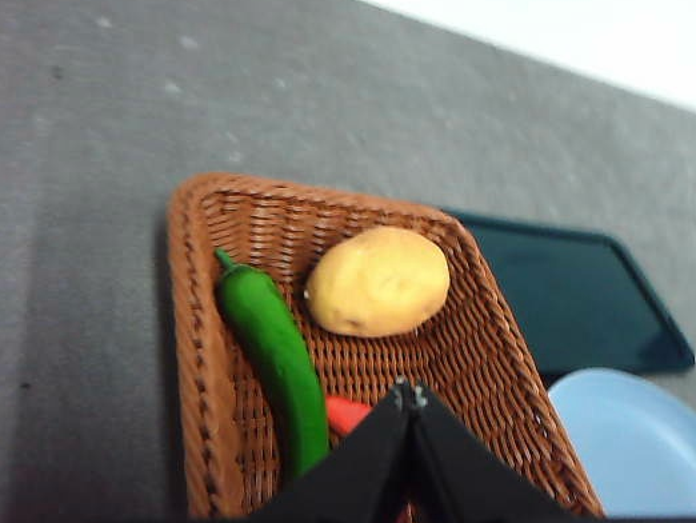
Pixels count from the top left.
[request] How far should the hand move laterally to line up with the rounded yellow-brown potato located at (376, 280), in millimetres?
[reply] 19 left
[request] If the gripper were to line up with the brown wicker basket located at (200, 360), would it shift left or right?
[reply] left
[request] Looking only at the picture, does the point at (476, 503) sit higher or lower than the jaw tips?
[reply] lower
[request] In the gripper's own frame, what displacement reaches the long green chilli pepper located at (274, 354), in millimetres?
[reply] 70 left, 72 down, 169 forward
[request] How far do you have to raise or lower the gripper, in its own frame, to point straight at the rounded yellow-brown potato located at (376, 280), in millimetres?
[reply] 46 down
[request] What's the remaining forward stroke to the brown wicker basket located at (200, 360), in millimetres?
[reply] 127
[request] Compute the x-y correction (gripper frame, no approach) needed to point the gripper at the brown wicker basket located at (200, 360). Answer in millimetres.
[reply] 91 left, 53 down
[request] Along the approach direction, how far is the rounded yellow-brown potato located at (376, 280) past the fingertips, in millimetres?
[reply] 206
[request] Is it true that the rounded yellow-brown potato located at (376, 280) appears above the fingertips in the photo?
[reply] yes
